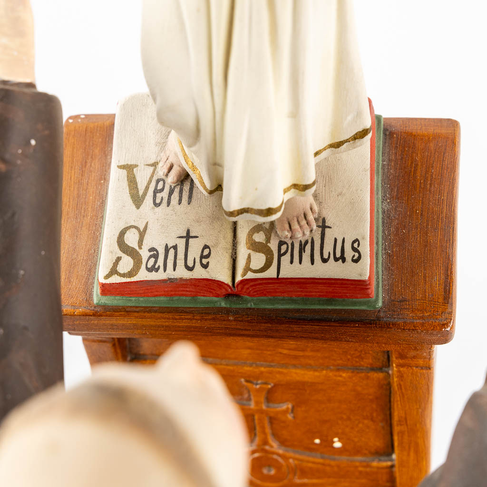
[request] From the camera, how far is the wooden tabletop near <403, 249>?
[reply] about 414 millimeters
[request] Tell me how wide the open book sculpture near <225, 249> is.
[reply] about 109 millimeters
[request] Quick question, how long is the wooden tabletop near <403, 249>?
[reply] about 164 millimeters
